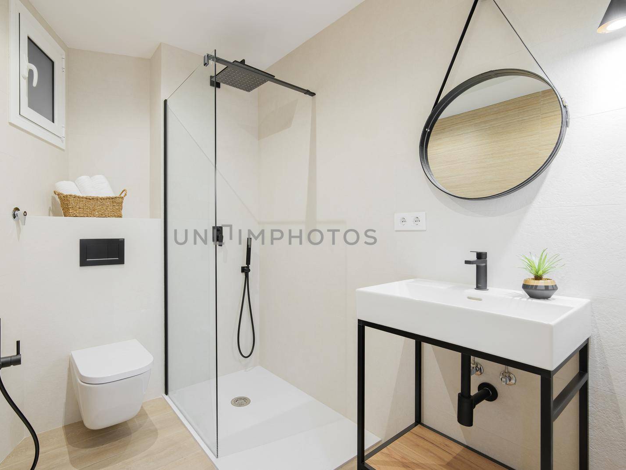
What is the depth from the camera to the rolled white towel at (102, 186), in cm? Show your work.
Edge pixels: (98, 174), (105, 196)
Physical span across the line of sight ≈ 15.0 cm
Span in pixels = √((105 − 98)² + (196 − 174)²) = 23 px
Focal length ≈ 330 px
Depth = focal length × physical span ÷ span in pixels = 330 × 15.0 ÷ 23 = 215.2 cm
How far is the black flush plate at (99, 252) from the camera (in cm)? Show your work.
Edge pixels: (79, 252), (124, 252)
Physical span across the line of sight ≈ 28.8 cm
Span in pixels = 124 − 79 = 45 px
Depth = focal length × physical span ÷ span in pixels = 330 × 28.8 ÷ 45 = 211.2 cm
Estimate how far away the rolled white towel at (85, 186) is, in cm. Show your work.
Edge pixels: (81, 176), (89, 195)
Physical span across the line of sight ≈ 14.0 cm
Span in pixels = √((89 − 81)² + (195 − 176)²) = 21 px
Depth = focal length × physical span ÷ span in pixels = 330 × 14.0 ÷ 21 = 220.0 cm
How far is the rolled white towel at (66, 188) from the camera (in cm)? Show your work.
Edge pixels: (54, 189), (80, 191)
Physical span across the line of sight ≈ 16.0 cm
Span in pixels = √((80 − 54)² + (191 − 189)²) = 26 px
Depth = focal length × physical span ÷ span in pixels = 330 × 16.0 ÷ 26 = 203.1 cm
